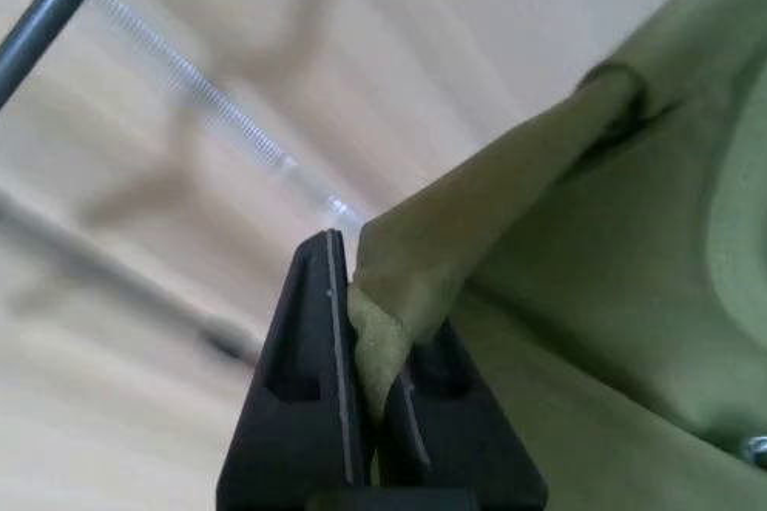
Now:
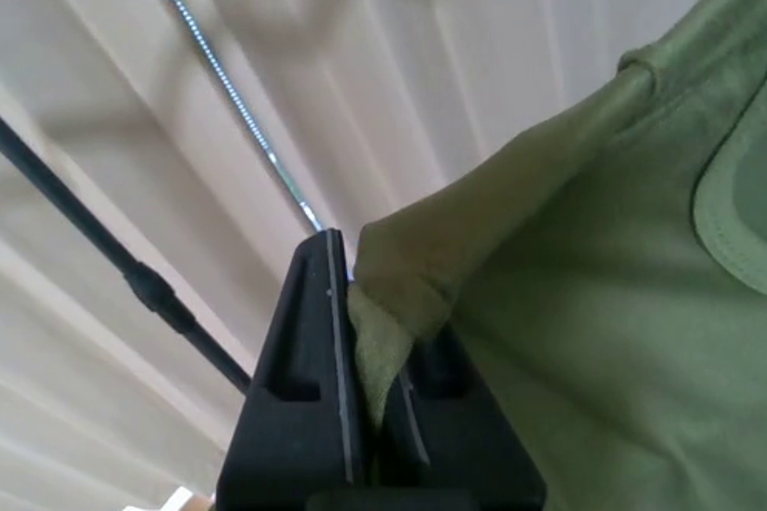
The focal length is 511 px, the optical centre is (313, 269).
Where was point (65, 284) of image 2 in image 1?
[141, 355]
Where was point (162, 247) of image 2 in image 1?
[221, 293]
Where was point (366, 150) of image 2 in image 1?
[390, 138]
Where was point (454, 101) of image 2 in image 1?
[464, 61]
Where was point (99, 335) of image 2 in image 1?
[185, 393]
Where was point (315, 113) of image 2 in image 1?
[330, 119]
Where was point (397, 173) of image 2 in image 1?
[426, 151]
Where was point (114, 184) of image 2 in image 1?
[160, 248]
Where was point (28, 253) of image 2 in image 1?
[100, 337]
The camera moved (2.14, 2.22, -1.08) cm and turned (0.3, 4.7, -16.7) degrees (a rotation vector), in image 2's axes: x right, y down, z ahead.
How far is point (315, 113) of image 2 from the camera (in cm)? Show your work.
Match in image 1: (330, 119)
Lens distortion: small
With the camera's turn undone = (330, 119) rotated by (-0.3, -4.7, 16.7) degrees = (331, 127)
Shift in x = 331 - 315 = 16 px
Pixels from centre = 331 - 313 = 18 px
Depth = (focal length · move right - pixels from centre · move ahead) / shift = (511 · 2.14 - 18 · (-1.08)) / 16 = (1093.54 - (-19.44)) / 16 = 1112.98 / 16 = 69.6 cm
